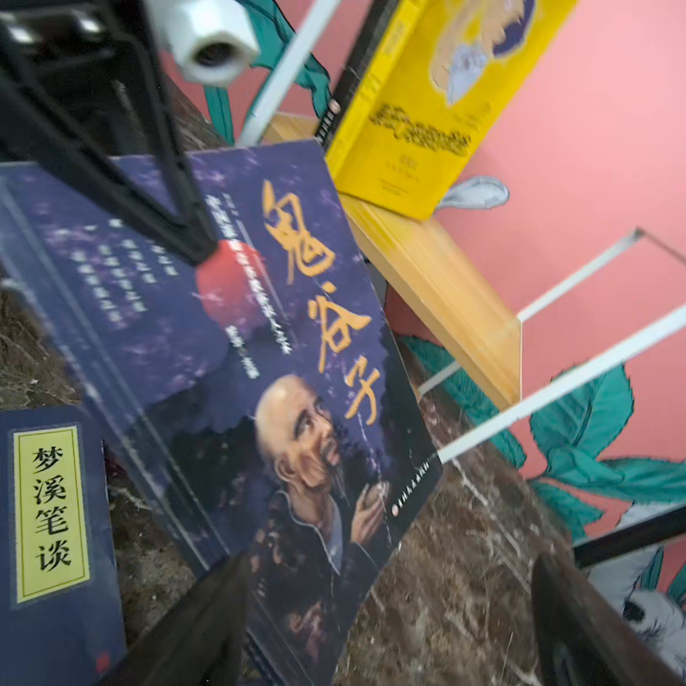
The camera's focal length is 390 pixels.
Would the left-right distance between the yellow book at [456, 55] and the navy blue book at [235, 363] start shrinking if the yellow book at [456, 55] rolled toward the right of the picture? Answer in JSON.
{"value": "no"}
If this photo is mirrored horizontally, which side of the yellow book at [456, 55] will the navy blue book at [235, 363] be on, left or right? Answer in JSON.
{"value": "right"}
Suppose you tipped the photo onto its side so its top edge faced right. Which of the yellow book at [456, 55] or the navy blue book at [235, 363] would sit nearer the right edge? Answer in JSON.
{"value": "the yellow book"}
